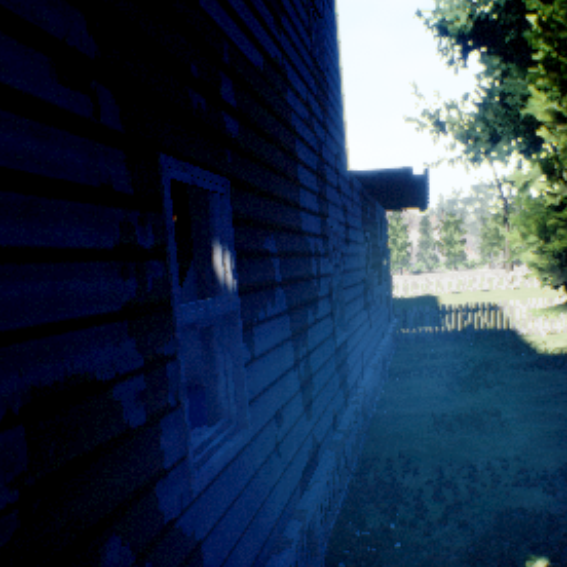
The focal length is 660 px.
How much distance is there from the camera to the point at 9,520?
1.94 meters

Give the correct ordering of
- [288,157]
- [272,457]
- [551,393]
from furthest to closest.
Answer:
1. [551,393]
2. [288,157]
3. [272,457]

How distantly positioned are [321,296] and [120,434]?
4.79m

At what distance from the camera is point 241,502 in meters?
3.93

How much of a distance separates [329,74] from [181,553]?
25.0ft

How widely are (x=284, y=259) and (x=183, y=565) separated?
2949 mm

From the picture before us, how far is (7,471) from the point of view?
195 cm

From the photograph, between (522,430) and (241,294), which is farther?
(522,430)

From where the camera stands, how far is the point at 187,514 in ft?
10.3

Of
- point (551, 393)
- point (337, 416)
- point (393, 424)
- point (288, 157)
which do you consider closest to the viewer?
point (288, 157)

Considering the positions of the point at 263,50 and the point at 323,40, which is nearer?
the point at 263,50

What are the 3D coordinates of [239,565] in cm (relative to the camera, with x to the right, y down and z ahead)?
(-23, 161, 380)

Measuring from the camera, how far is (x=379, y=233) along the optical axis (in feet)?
54.8

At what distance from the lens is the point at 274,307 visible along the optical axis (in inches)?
200

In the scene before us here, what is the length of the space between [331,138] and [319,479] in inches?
193

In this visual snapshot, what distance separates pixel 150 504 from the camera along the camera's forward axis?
9.14 feet

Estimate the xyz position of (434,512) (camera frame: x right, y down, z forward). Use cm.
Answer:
(179, 271, 749)

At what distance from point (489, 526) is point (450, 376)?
29.5 ft

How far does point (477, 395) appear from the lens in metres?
13.3

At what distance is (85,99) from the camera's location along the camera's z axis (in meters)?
2.55

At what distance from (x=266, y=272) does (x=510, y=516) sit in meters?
4.31

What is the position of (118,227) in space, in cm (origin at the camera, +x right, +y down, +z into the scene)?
(-61, -21, 271)

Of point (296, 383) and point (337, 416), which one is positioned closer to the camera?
point (296, 383)
